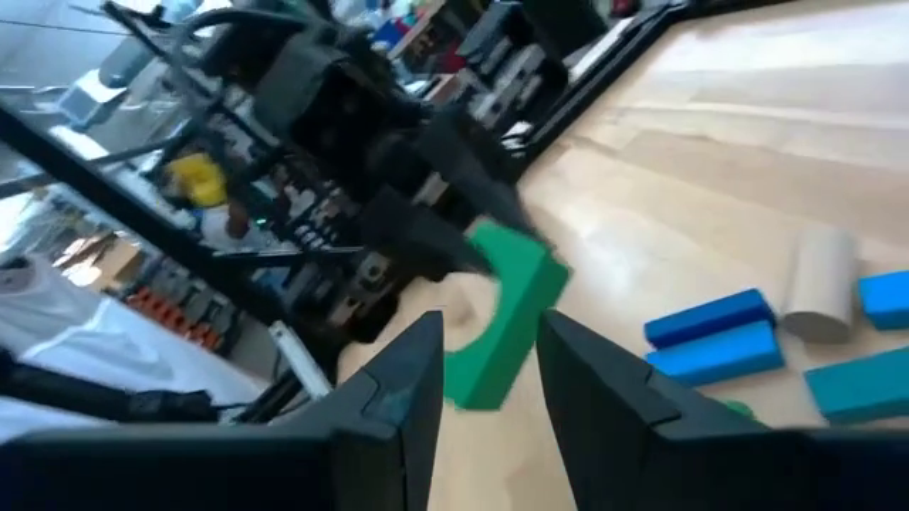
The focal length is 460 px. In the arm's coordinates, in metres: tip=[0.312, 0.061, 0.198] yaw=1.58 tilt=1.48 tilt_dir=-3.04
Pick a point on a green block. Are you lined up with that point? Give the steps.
Green block: at (480, 366)
Where the gripper would land if lowered straight down: below the picture
Offset right in the picture ~ -0.026 m
Offset up in the picture ~ 0.027 m
Picture right, in the arm's axes = (cos(yaw), sin(yaw)) = (cos(1.58), sin(1.58)) = (-0.009, 1.000)
Picture up, in the arm's axes = (-sin(yaw), cos(yaw)) = (-1.000, -0.009)
Move = offset right * picture right + offset up * picture up = -0.026 * (-0.009, 1.000) + 0.027 * (-1.000, -0.009) = (-0.027, -0.026) m
New position = tip + move = (0.312, 0.061) + (-0.027, -0.026) = (0.285, 0.035) m
Distance to move = sqrt((-0.027)**2 + (-0.026)**2) = 0.037 m
Lined up (within 0.02 m)? 0.037 >= 0.02, so no
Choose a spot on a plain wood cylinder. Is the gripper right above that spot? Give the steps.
Plain wood cylinder: at (825, 264)
Where the gripper would land if lowered straight down: below the picture
Offset right in the picture ~ 0.099 m
Offset up in the picture ~ 0.129 m
Picture right, in the arm's axes = (cos(yaw), sin(yaw)) = (cos(1.58), sin(1.58)) = (-0.009, 1.000)
Picture up, in the arm's axes = (-sin(yaw), cos(yaw)) = (-1.000, -0.009)
Move = offset right * picture right + offset up * picture up = 0.099 * (-0.009, 1.000) + 0.129 * (-1.000, -0.009) = (-0.130, 0.098) m
New position = tip + move = (0.312, 0.061) + (-0.130, 0.098) = (0.182, 0.159) m
Distance to move = sqrt((-0.130)**2 + 0.098**2) = 0.163 m
Lined up (within 0.02 m)? 0.163 >= 0.02, so no
